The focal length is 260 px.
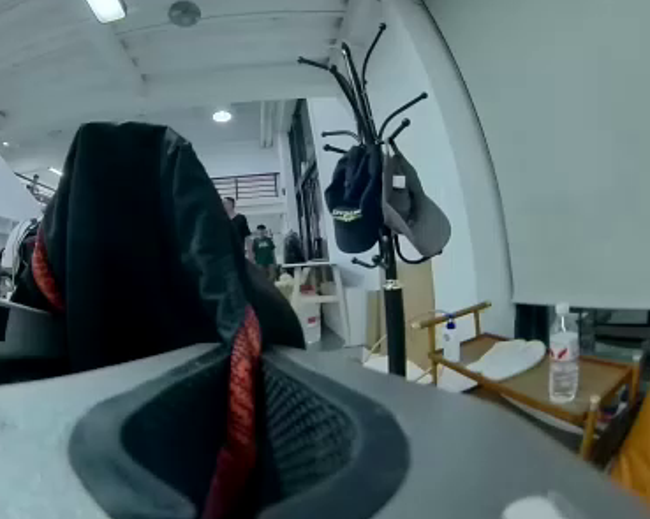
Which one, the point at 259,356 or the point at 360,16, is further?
the point at 360,16

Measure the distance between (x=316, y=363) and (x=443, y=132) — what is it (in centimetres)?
145.8

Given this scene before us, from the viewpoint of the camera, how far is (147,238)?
0.11 m

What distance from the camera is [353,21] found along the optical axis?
159.0 cm

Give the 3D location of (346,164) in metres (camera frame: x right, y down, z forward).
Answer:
(0.063, -0.248, 0.687)

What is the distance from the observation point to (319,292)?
2.64m

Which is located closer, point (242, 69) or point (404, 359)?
point (404, 359)

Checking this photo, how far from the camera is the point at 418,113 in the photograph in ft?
4.57

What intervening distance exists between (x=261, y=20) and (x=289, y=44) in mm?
395

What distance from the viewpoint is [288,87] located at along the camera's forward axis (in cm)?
219.8

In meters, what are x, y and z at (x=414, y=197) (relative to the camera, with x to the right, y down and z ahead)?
(0.240, -0.155, 0.702)

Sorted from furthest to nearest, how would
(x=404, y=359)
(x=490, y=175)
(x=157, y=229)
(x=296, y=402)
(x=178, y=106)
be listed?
1. (x=178, y=106)
2. (x=490, y=175)
3. (x=404, y=359)
4. (x=157, y=229)
5. (x=296, y=402)

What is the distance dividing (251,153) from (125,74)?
8.628 ft

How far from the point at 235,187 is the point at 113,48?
3007 millimetres

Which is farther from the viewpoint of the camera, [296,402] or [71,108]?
[71,108]

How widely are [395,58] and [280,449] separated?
194.0 centimetres

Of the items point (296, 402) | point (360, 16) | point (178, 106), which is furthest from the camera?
point (178, 106)

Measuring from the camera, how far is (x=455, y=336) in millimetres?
982

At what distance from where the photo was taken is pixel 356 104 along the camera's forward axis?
730 mm

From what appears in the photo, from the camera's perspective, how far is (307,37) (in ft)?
6.07

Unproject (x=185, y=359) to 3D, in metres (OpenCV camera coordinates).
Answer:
(-0.047, 0.038, 0.085)

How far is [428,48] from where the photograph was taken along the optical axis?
124.9 cm

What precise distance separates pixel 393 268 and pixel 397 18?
1593 millimetres
